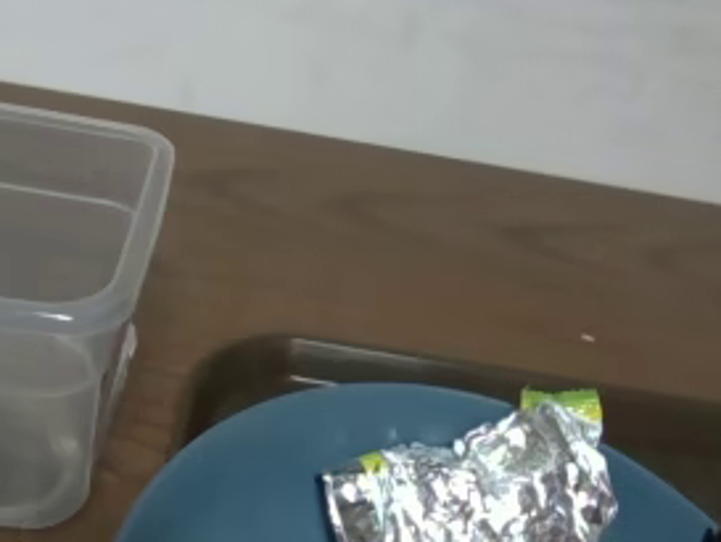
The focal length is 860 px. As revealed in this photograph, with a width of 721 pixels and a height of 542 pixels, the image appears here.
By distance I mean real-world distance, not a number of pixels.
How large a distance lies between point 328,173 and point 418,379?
8.17 inches

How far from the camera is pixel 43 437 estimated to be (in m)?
0.257

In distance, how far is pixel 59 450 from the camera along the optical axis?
263mm

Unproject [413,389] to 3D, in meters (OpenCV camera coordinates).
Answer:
(0.018, 0.042, 0.308)

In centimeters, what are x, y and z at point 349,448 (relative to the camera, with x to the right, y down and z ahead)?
(-0.4, 6.2, 30.3)

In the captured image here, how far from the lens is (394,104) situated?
597 mm

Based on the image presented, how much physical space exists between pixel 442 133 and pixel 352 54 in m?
0.086

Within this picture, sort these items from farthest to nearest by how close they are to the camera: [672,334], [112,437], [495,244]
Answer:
[495,244], [672,334], [112,437]

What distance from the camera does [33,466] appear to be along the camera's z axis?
264mm

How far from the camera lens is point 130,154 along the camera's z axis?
1.083 ft

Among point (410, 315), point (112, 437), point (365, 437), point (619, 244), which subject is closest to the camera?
point (365, 437)

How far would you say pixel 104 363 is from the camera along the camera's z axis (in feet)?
0.808

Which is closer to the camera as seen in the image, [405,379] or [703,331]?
[405,379]

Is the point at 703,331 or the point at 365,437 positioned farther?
the point at 703,331

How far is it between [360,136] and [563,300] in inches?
7.82

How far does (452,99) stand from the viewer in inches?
23.50

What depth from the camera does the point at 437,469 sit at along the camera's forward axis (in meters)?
0.297

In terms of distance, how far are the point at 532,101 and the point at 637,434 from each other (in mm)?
282

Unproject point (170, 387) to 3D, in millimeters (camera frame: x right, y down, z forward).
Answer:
(-80, 49, 355)

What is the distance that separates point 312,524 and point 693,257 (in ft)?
1.204

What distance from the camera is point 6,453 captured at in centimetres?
25.9

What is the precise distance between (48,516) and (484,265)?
294 millimetres

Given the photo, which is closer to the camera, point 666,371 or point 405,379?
point 405,379
